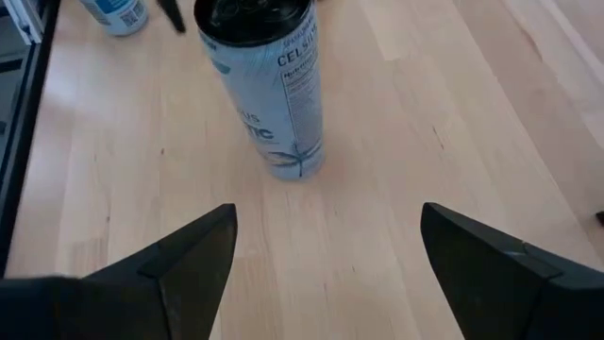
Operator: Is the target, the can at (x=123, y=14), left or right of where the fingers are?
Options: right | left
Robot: left
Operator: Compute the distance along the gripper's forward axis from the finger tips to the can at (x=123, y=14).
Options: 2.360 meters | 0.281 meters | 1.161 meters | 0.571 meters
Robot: 0.281 meters
